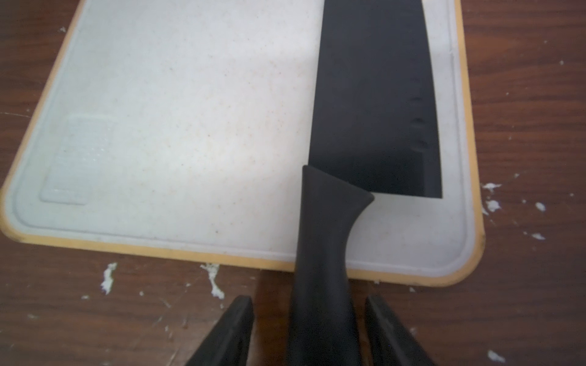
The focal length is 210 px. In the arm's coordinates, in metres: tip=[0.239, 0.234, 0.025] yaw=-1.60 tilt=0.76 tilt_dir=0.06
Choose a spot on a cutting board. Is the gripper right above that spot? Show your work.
Cutting board: pixel (161, 156)
Where the gripper would land: (300, 300)
Gap right in the picture ≈ -0.084 m
Gap up in the picture ≈ 0.070 m
Picture right, in the arm's axes = (cos(yaw), sin(yaw)) = (cos(-1.60), sin(-1.60)) = (-0.029, -1.000)
Picture up, in the arm's axes = (-sin(yaw), cos(yaw)) = (1.000, -0.029)
Move = gap right × picture right + gap up × picture up = -0.084 × (-0.029, -1.000) + 0.070 × (1.000, -0.029) = (0.072, 0.082) m
Goal = tip + move = (0.239, 0.234) + (0.072, 0.082) = (0.311, 0.316) m
Length of the move = √(0.072² + 0.082²) = 0.109 m
Lined up (within 0.02 m)? 0.109 ≥ 0.02, so no
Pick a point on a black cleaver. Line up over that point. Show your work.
Black cleaver: pixel (375, 141)
Where the gripper would land: (300, 300)
Gap right in the picture ≈ 0.042 m
Gap up in the picture ≈ 0.076 m
Picture right, in the arm's axes = (cos(yaw), sin(yaw)) = (cos(-1.60), sin(-1.60)) = (-0.029, -1.000)
Picture up, in the arm's axes = (-sin(yaw), cos(yaw)) = (1.000, -0.029)
Move = gap right × picture right + gap up × picture up = 0.042 × (-0.029, -1.000) + 0.076 × (1.000, -0.029) = (0.075, -0.044) m
Goal = tip + move = (0.239, 0.234) + (0.075, -0.044) = (0.314, 0.190) m
Length of the move = √(0.075² + (-0.044)²) = 0.087 m
Lined up to begin with (within 0.02 m)? 0.087 ≥ 0.02, so no
